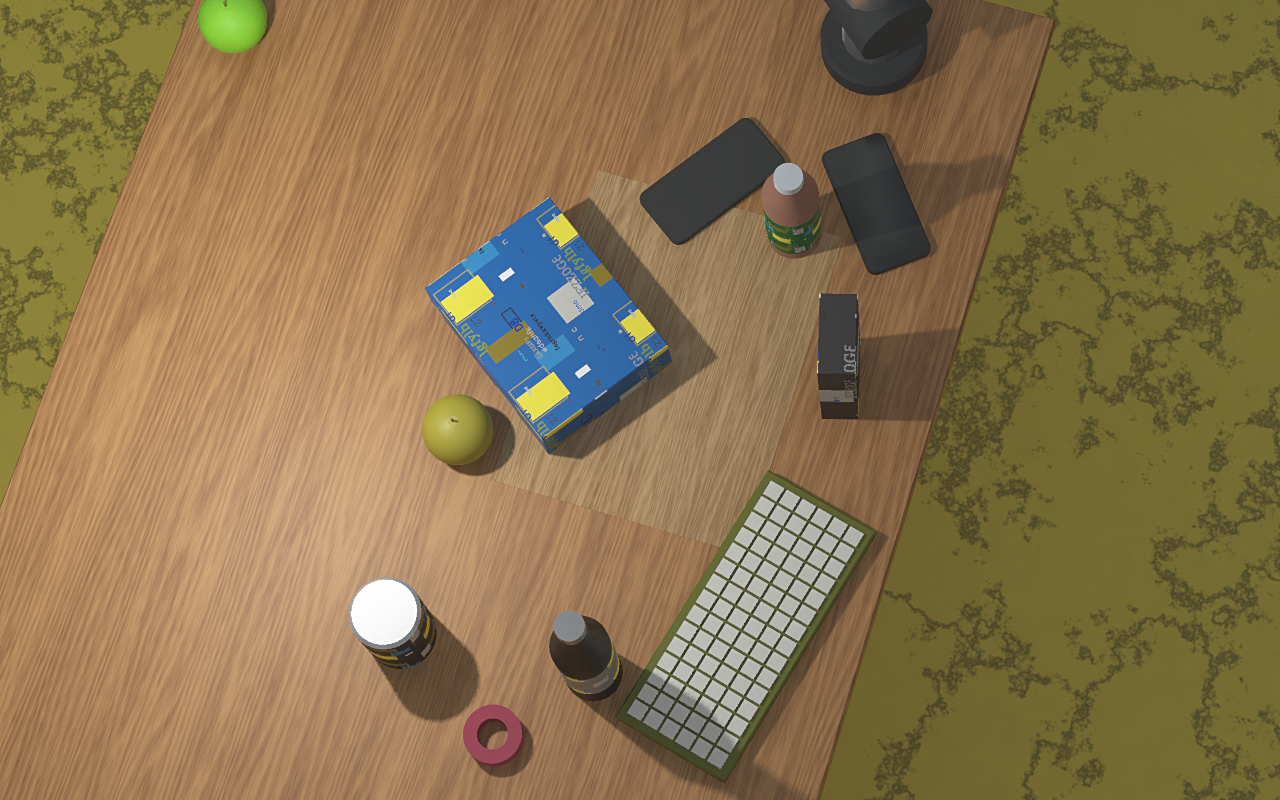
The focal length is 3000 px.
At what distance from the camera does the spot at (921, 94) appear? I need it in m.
3.22 m.
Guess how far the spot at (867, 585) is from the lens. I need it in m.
3.07 m.
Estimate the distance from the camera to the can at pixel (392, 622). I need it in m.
2.99 m.
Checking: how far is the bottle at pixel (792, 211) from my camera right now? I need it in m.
3.05 m.
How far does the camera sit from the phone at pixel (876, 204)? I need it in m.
3.18 m.
